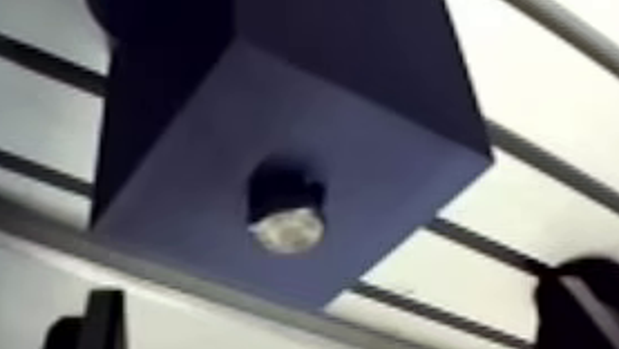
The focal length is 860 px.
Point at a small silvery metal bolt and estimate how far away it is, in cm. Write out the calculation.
Pixel: (287, 220)
Endpoints: (249, 231), (322, 231)
Size in pixels = 322 - 249 = 73 px
True size: about 1.8 cm
Depth = focal length * true size / size in pixels = 860 * 1.8 / 73 = 21.2 cm
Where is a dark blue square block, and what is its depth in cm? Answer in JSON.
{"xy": [271, 112], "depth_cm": 18.8}
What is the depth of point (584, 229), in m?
0.329
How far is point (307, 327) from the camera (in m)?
0.374
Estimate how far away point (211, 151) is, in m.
0.197
